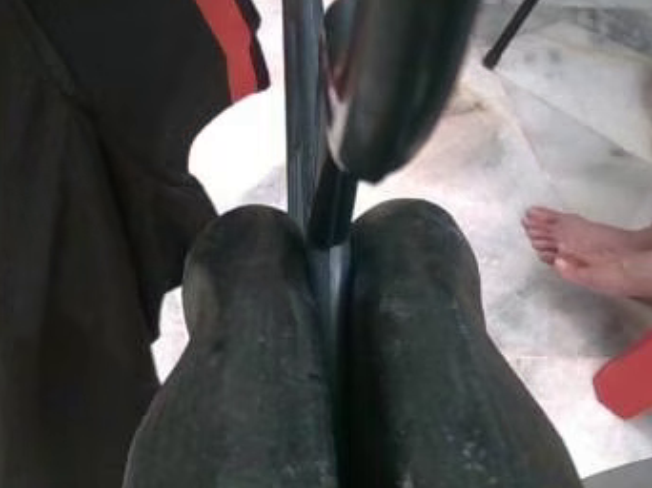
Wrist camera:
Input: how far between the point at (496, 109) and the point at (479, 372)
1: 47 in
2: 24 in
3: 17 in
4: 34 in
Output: 1
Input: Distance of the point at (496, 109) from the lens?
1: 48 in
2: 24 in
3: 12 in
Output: 1
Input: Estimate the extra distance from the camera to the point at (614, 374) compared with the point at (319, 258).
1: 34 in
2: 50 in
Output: 1
